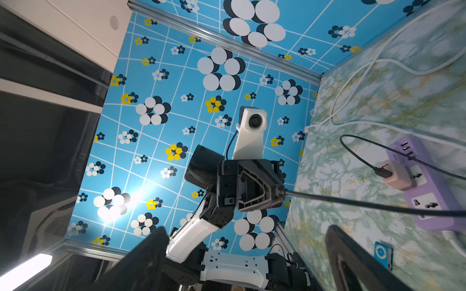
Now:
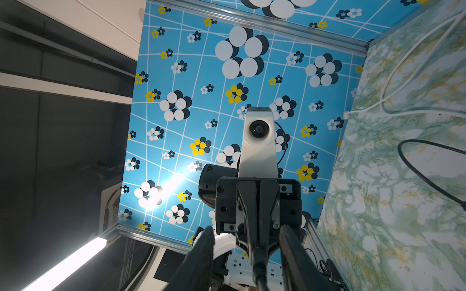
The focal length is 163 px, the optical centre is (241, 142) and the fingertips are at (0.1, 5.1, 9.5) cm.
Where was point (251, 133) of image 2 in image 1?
[249, 123]
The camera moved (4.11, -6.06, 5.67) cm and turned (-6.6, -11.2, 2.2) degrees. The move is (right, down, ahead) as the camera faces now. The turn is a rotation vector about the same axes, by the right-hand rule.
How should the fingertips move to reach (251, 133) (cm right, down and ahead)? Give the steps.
In image 1: (249, 123)
Lens distortion: small, but non-square pixels can throw off triangulation
Depth ≈ 18.7 cm
Right of the camera = (x - centre x) * depth / focal length = (251 - 241) * 18.7 / 163 = 1.1 cm
Down from the camera = (y - centre y) * depth / focal length = (133 - 142) * 18.7 / 163 = -1.0 cm
Offset = (right, down, depth) - fingertips = (1.1, -1.0, 18.7) - (0.1, 5.1, 9.5) = (1.0, -6.1, 9.2) cm
Is that point where the fingertips would close? no
